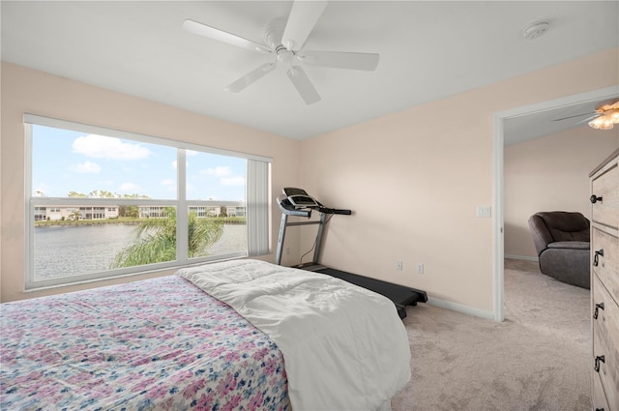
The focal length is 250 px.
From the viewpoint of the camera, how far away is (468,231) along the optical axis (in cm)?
263

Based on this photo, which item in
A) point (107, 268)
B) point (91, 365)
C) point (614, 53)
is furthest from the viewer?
point (107, 268)

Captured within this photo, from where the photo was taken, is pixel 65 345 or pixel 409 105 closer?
pixel 65 345

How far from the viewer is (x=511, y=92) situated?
239cm

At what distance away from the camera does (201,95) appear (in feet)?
8.95

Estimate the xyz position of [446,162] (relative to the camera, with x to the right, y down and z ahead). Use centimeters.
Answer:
(152, -47, 279)

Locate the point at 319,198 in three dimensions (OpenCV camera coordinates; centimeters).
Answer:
(17, -11, 421)

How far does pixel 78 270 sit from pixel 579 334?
185 inches

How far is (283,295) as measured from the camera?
138cm

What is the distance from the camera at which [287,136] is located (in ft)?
14.0

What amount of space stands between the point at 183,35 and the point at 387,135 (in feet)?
8.10

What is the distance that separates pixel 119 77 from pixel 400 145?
10.1ft

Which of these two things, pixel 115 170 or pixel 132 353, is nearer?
pixel 132 353

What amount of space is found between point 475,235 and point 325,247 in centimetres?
214

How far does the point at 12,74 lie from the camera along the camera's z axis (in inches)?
84.6

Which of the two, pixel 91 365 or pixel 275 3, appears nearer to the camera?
pixel 91 365

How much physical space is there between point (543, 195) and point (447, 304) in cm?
396

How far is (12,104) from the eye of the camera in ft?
7.08

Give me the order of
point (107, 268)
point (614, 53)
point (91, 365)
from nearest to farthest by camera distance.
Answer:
1. point (91, 365)
2. point (614, 53)
3. point (107, 268)

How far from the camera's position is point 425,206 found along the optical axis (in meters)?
2.96

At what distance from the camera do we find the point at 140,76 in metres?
2.36

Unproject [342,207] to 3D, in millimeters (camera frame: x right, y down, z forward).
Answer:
(513, 30, 3859)

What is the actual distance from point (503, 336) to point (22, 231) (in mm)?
4285
